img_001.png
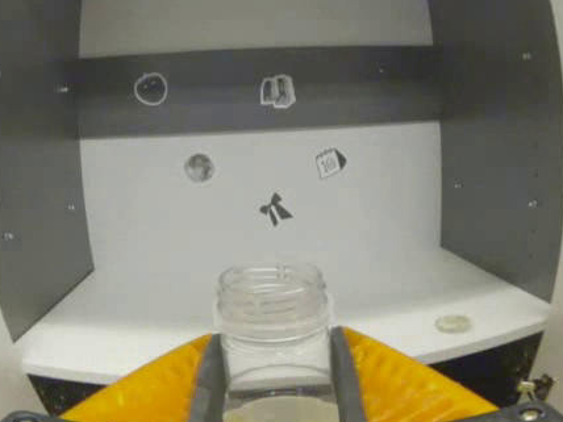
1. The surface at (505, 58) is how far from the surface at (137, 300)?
The Euclidean distance from the surface at (137, 300) to the surface at (505, 58) measures 53 centimetres.
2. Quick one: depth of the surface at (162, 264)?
The camera is separated from the surface at (162, 264) by 58 centimetres.
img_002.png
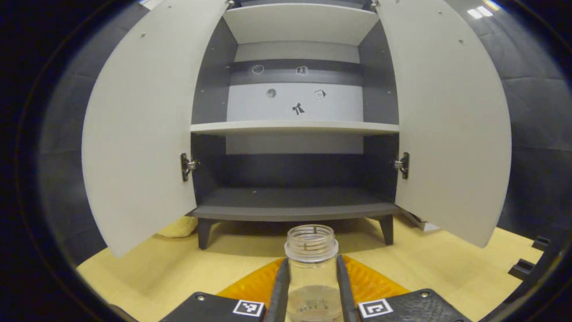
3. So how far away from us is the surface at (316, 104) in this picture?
Along the camera's viewing axis, the surface at (316, 104) is 64 centimetres out.
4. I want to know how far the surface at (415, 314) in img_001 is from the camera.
The surface at (415, 314) in img_001 appears at a camera distance of 42 centimetres.
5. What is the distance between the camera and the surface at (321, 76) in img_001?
In camera coordinates, the surface at (321, 76) in img_001 has a depth of 53 centimetres.
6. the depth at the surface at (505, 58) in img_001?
The scene depth at the surface at (505, 58) in img_001 is 38 centimetres.
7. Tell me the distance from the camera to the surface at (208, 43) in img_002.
The surface at (208, 43) in img_002 has a depth from the camera of 38 centimetres.
